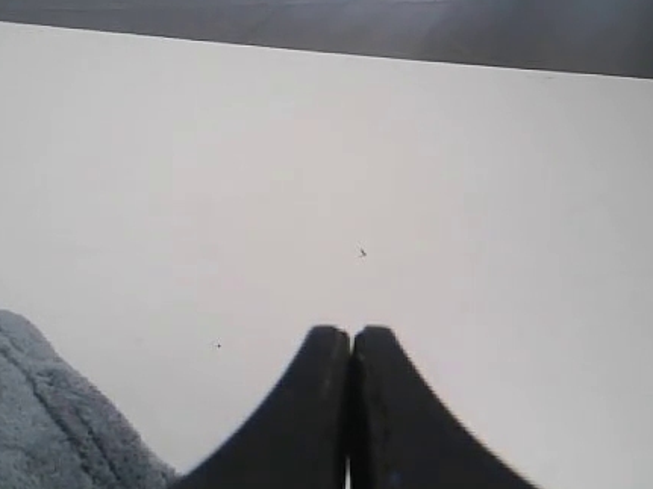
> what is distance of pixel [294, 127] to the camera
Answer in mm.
Estimated at 552mm.
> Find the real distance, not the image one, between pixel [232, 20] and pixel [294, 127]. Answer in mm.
Approximately 605mm.
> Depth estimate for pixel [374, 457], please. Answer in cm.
I'd say 8.1cm.
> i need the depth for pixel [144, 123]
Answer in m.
The depth is 0.542m.
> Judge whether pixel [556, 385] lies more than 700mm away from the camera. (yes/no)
no
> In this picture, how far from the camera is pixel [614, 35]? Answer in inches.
Around 42.5in.
